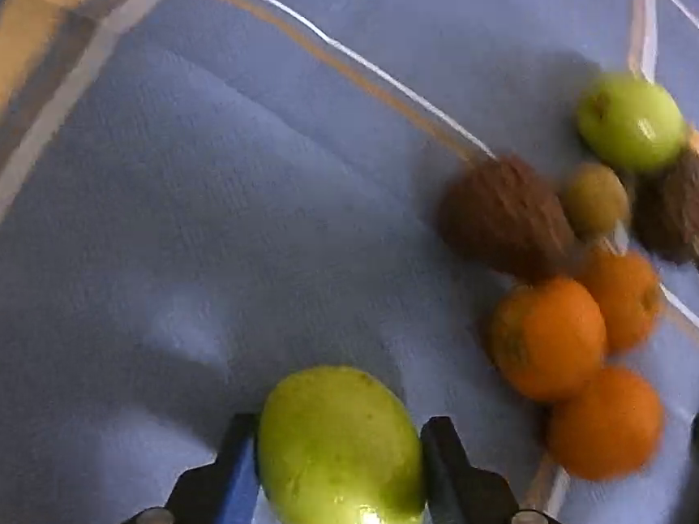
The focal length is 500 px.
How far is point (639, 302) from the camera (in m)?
0.141
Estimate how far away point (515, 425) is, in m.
0.149
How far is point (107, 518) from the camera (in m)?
0.112
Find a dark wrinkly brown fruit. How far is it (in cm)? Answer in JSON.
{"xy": [500, 213], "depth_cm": 12.8}
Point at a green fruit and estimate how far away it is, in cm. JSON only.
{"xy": [338, 452], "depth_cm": 9.3}
